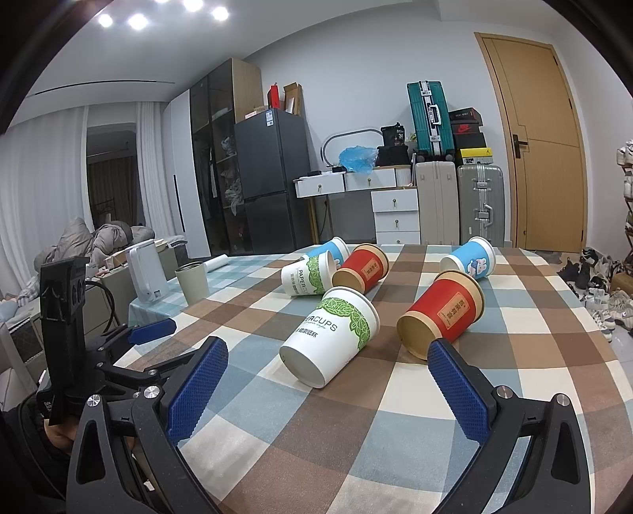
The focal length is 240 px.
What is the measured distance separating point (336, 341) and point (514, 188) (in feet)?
7.555

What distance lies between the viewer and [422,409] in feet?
0.548

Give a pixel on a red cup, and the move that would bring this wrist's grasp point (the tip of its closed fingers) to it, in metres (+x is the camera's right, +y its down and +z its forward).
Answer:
(440, 318), offset (0.104, 0.005, 0.076)

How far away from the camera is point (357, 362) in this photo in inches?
9.48

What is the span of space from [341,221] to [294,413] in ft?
7.402

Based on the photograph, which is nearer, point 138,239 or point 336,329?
point 336,329

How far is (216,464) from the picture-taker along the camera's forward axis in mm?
130

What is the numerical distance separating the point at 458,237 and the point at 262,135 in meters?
1.840

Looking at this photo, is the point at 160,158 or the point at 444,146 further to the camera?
the point at 160,158

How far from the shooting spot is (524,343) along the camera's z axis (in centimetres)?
20.0

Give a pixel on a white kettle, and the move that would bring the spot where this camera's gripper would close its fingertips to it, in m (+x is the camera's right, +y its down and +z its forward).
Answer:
[146,273], offset (-0.670, -0.039, 0.583)

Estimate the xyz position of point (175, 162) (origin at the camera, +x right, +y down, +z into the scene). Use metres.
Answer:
(-1.989, -1.452, 2.476)

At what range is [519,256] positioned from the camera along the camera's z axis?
1.451 feet

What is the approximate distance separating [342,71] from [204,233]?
95.72 inches

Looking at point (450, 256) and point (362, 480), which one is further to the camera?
point (450, 256)

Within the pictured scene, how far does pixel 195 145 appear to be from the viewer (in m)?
2.301

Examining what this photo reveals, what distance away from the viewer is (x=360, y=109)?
189.7 cm

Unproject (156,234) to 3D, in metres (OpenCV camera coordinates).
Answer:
(-2.338, -0.539, 2.690)

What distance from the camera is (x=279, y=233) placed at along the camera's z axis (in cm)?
215.5
